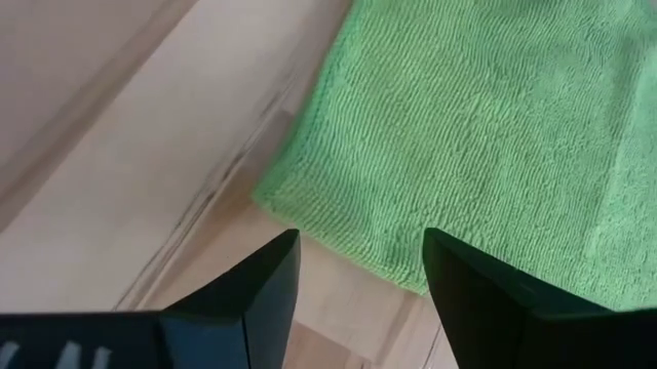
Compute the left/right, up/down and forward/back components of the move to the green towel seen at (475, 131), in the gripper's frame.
4.9 cm right / 2.9 cm up / 3.8 cm forward
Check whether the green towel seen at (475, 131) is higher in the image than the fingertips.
yep
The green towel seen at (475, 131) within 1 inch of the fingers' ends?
nope
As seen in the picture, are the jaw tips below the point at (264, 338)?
nope
